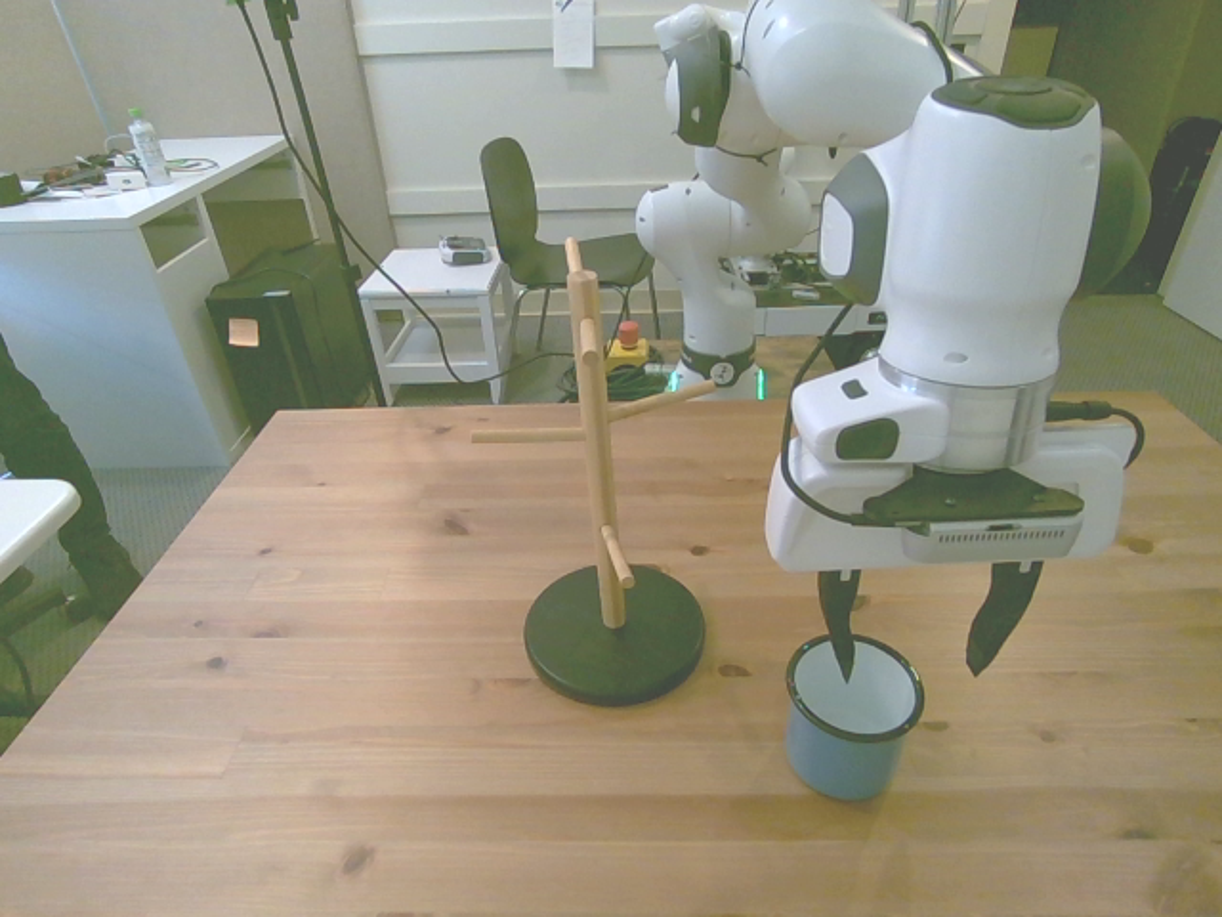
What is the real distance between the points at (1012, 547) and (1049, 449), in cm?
6.3
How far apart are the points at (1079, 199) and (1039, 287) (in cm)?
3.9
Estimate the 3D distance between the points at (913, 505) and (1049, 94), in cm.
21.0
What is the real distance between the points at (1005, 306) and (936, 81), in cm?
27.6
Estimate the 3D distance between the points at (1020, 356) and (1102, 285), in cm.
12.6
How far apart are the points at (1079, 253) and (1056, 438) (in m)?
0.114
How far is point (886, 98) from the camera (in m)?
0.549
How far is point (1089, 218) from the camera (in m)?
0.331
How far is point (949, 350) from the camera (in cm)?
36.1
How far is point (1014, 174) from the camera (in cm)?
31.8
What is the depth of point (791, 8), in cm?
56.8
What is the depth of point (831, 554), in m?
0.436
